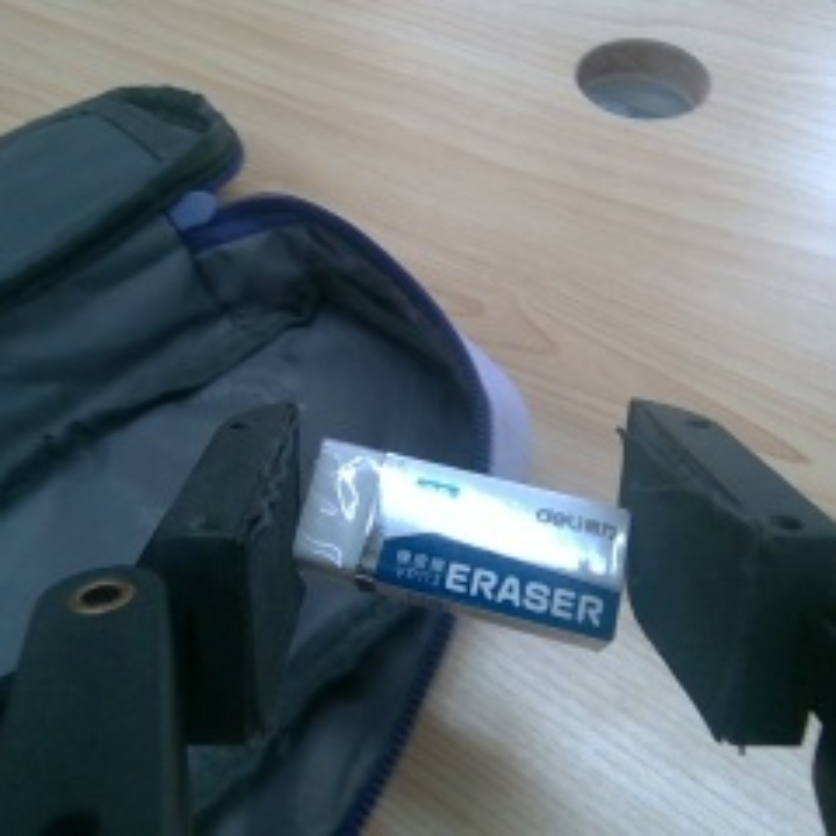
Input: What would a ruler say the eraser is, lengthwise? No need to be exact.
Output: 4 cm
